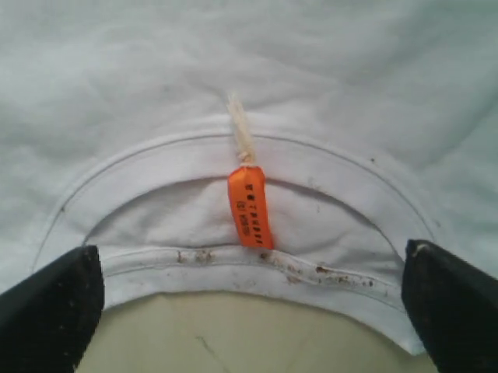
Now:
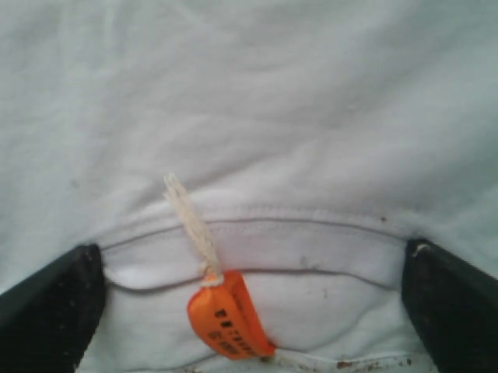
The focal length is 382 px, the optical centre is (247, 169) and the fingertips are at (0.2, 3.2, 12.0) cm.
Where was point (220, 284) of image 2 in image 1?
[254, 167]
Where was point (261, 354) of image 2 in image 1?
[263, 245]
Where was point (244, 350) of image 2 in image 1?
[254, 231]
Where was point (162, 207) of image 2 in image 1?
[221, 117]
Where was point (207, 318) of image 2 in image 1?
[239, 188]
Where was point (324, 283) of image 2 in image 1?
[321, 202]
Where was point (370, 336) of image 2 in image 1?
[345, 253]
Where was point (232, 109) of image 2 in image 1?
[283, 58]
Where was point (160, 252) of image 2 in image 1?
[211, 152]
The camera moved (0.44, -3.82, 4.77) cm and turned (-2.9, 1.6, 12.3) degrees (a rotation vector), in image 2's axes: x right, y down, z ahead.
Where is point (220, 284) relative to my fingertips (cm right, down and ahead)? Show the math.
In image 1: (254, 167)
Lens distortion: small
Corrected for the turn = (254, 167) rotated by (2.9, -1.6, -12.3) degrees = (241, 147)
Parallax in y = 147 - 284 = -137 px
Pixels from centre = 147 - 169 = -22 px
Depth = (focal length × move down - pixels from centre × move ahead) / parallax = (382 × (-3.82) - (-22) × 4.77) / (-137) = (-1459.24 - (-104.94)) / (-137) = -1354.3 / (-137) = 9.9 cm
Right of the camera = (x - centre x) × depth / focal length = (220 - 247) × 9.9 / 382 = -0.7 cm
Down from the camera = (y - centre y) × depth / focal length = (284 - 169) × 9.9 / 382 = 3.0 cm
Offset = (right, down, depth) - fingertips = (-0.7, 3.0, 9.9) - (0.2, 3.2, 12.0) = (-0.9, -0.2, -2.1) cm
Between the fingers? yes
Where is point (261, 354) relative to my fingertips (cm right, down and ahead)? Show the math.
In image 1: (263, 245)
Lens distortion: small
Corrected for the turn = (263, 245) rotated by (2.9, -1.6, -12.3) degrees = (266, 221)
Parallax in y = 221 - 354 = -133 px
Pixels from centre = 221 - 169 = 52 px
Depth = (focal length × move down - pixels from centre × move ahead) / parallax = (382 × (-3.82) - 52 × 4.77) / (-133) = (-1459.24 - 248.04) / (-133) = -1707.28 / (-133) = 12.8 cm
Right of the camera = (x - centre x) × depth / focal length = (261 - 247) × 12.8 / 382 = 0.5 cm
Down from the camera = (y - centre y) × depth / focal length = (354 - 169) × 12.8 / 382 = 6.2 cm
Offset = (right, down, depth) - fingertips = (0.5, 6.2, 12.8) - (0.2, 3.2, 12.0) = (0.3, 3.0, 0.8) cm
Between the fingers? no
